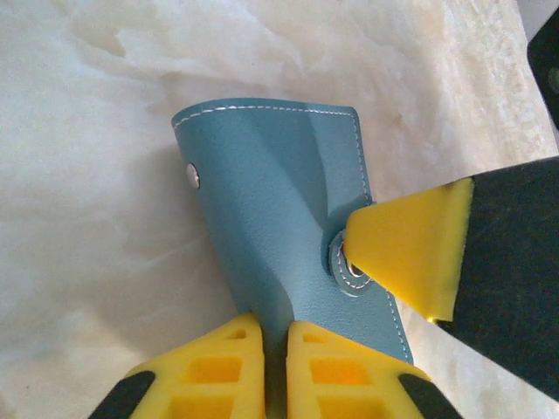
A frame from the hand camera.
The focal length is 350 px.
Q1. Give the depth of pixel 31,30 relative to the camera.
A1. It's roughly 8.8 centimeters from the lens.

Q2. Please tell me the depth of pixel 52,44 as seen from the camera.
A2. Approximately 9.0 centimeters.

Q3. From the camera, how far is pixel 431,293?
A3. It's roughly 7.9 centimeters from the lens.

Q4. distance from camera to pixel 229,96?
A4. About 12.4 centimeters from the camera.

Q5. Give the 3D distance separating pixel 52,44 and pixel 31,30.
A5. 0.5 centimeters

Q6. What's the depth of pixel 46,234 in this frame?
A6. 8.2 centimeters or so.

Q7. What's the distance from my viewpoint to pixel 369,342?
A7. 11.2 centimeters or so.

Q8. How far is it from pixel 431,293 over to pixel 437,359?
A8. ~12.0 centimeters

